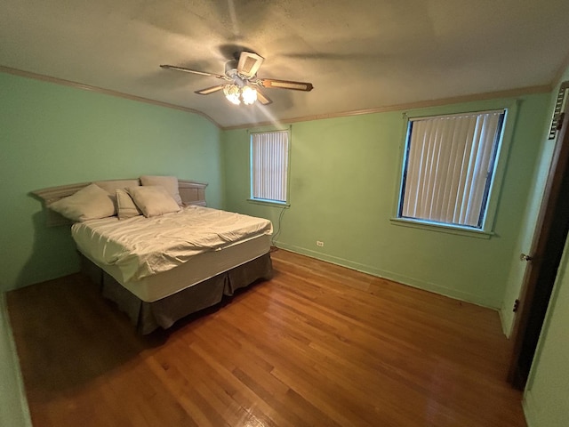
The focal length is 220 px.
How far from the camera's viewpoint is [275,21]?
1491 millimetres

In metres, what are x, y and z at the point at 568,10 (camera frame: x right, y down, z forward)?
(1.54, -1.10, 1.21)

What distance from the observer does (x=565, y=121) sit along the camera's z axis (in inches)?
49.1

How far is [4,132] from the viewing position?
230 centimetres

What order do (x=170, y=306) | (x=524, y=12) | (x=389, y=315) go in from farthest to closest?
(x=389, y=315), (x=170, y=306), (x=524, y=12)

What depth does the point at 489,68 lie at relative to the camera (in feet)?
6.00

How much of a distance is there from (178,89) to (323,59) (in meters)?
1.95

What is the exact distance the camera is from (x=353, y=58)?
74.5 inches

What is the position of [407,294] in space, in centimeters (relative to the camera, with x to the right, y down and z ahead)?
(145, 95, 263)

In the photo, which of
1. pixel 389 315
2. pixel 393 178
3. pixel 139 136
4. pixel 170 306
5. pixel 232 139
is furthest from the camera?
pixel 232 139

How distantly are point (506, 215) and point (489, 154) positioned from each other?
634 millimetres

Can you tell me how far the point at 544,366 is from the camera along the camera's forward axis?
49.0 inches

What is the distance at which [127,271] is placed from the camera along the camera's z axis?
5.74 ft

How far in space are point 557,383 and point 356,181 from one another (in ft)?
7.71

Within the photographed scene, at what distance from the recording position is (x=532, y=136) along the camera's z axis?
204cm

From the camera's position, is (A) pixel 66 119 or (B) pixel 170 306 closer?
(B) pixel 170 306

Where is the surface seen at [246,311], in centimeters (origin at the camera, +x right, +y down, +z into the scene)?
(-38, 99, 225)

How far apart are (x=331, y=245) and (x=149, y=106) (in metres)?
3.40

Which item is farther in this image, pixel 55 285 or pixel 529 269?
pixel 55 285

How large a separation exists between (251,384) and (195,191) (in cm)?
326

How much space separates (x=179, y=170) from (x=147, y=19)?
8.25 ft

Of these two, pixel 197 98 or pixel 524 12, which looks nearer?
pixel 524 12

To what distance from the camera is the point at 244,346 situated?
71.2 inches
